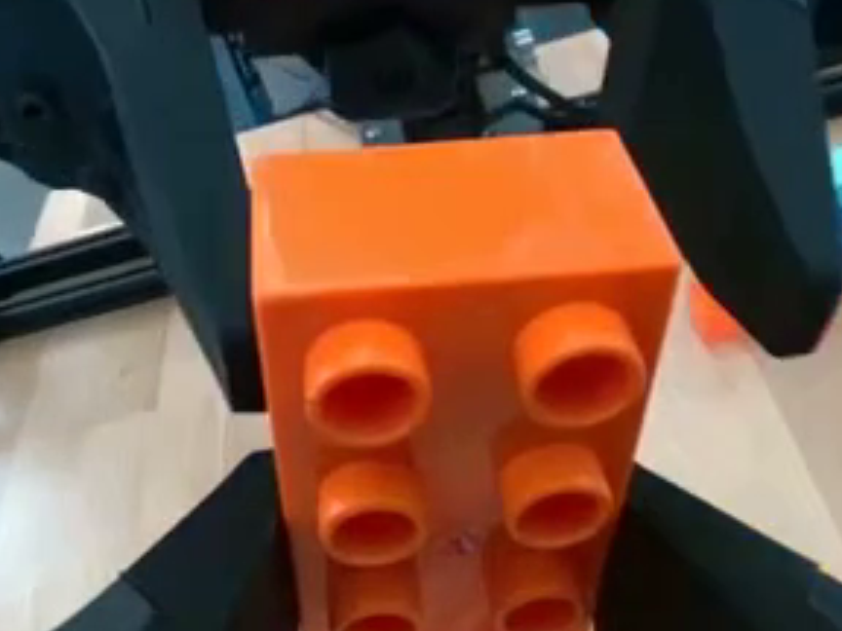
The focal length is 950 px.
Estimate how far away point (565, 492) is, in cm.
8.4
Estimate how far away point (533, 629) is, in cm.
9.6
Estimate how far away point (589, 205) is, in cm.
7.5
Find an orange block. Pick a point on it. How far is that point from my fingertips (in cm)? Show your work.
Where the fingertips would meet: at (450, 493), depth ≈ 10.9 cm
Orange block: at (463, 258), depth ≈ 7.2 cm
Ahead = object depth − fingertip depth = 7.2 − 10.9 = -3.7 cm
Right of the fingertips ≈ -0.3 cm
Down from the fingertips ≈ -2.4 cm
Distance = √(ahead² + right² + down²) = √((-3.7)² + (-0.3)² + (-2.4)²) = 4.4 cm
